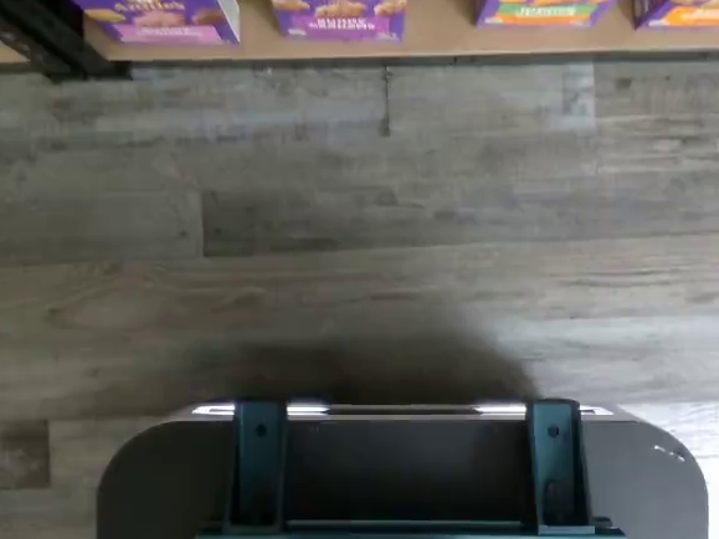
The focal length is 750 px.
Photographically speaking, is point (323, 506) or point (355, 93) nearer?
point (323, 506)

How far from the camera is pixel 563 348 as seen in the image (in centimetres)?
93.9

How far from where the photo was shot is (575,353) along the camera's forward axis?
36.96 inches

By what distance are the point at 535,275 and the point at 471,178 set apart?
0.148 meters

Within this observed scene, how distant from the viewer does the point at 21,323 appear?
0.951 m

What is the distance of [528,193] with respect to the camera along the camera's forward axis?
94.7 centimetres

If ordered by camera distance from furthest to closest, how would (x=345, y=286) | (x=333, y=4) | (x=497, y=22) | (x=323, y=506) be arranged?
(x=345, y=286) → (x=497, y=22) → (x=333, y=4) → (x=323, y=506)

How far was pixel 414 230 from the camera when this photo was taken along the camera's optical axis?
94.6 centimetres

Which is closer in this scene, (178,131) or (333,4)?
(333,4)

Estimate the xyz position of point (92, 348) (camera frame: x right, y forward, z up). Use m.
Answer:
(-0.333, 0.948, -0.098)

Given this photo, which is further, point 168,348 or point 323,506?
point 168,348

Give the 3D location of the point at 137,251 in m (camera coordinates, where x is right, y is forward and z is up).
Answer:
(-0.279, 0.952, 0.022)

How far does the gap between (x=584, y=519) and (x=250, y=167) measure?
1.940 feet

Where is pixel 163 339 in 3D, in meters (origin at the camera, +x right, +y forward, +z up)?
(-0.246, 0.948, -0.088)

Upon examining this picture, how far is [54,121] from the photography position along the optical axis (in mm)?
959

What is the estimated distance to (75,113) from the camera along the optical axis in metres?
0.959

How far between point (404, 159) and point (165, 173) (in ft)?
0.987

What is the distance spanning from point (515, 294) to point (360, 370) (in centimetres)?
21.9

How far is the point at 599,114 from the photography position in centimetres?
95.2

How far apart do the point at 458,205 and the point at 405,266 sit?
10.3 centimetres

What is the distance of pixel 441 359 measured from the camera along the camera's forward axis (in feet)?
3.085

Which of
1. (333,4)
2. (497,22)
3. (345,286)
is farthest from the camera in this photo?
(345,286)

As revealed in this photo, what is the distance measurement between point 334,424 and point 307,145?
1.466 ft
